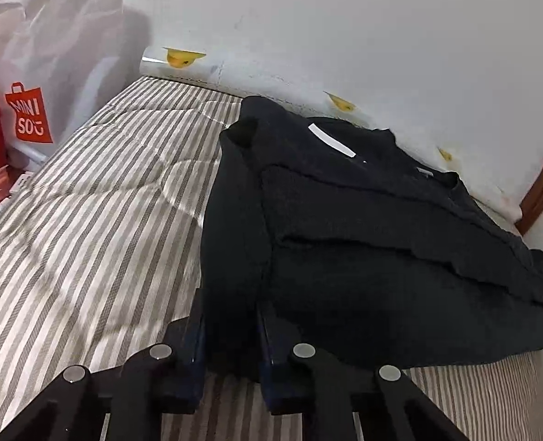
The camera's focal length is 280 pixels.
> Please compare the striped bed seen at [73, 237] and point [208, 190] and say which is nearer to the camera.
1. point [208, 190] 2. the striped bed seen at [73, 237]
2.
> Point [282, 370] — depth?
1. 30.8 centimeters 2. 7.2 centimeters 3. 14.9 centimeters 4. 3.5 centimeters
2.
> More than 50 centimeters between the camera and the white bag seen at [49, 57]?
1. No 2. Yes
1.
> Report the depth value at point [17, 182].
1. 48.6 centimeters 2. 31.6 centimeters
2.
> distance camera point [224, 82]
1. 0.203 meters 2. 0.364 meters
2.
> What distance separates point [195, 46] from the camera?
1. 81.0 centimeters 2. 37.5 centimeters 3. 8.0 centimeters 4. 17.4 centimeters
2.
